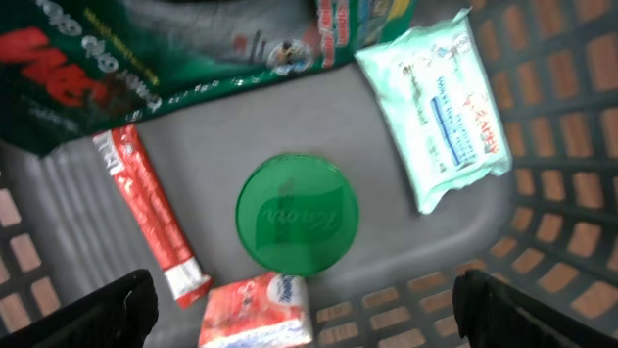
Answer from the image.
Which has the lower depth value, the spot at (313,34) or the spot at (181,318)? Answer in a sentence.
The spot at (313,34) is the nearer one.

Say which is more distant from the camera: the spot at (114,57) or the spot at (436,158). Answer in a sentence.
The spot at (436,158), it's more distant.

Calculate the distance from the spot at (181,318) to the spot at (340,35). Answer in a sentence.
It's about 10in.

The spot at (436,158) is how far from the spot at (363,323)? Tell me briefly.
Straight line: 5in.

Is the spot at (340,35) nearer than 4in to the camera or not? Yes or no?
no

What's the z-distance of the spot at (538,243) from the camera? Tell me briefly.
8in.

